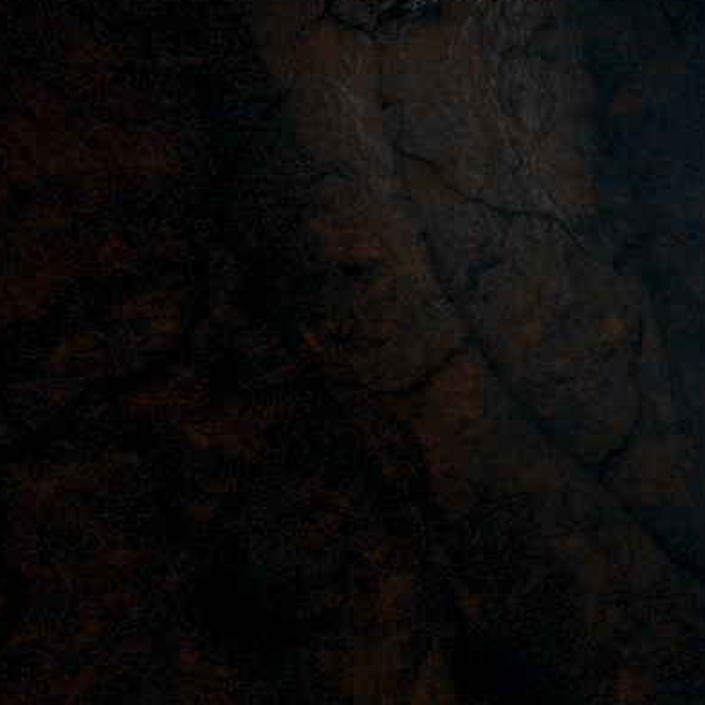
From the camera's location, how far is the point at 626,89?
5892 millimetres

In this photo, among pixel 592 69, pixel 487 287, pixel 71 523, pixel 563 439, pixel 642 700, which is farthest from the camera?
pixel 592 69

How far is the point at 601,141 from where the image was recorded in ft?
19.6

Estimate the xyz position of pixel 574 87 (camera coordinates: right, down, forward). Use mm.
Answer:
(2281, -2725, 5487)

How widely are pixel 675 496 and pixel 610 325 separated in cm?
146

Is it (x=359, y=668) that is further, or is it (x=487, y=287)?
(x=487, y=287)

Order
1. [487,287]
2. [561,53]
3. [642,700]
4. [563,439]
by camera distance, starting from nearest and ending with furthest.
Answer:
[642,700] → [563,439] → [487,287] → [561,53]

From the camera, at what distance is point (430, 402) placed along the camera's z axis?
12.1ft

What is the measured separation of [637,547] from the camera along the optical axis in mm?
3542

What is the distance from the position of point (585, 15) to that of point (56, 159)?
200 inches

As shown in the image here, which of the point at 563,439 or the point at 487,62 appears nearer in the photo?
the point at 563,439

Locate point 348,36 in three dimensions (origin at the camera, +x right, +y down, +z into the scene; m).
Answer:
(-0.01, -2.09, 3.74)

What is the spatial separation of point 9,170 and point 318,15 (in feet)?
6.29

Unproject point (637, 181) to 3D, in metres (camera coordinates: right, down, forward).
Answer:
(3.21, -1.93, 5.97)

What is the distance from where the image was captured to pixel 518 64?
484 centimetres

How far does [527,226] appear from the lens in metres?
4.69

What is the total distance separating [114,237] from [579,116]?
15.8 ft

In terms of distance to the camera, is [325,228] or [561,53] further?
[561,53]

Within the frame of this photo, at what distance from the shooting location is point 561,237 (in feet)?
15.9

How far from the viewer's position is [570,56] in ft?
17.5

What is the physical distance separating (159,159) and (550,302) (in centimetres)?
301

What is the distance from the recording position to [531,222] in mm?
4726

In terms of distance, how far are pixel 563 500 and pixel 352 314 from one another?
1.85m
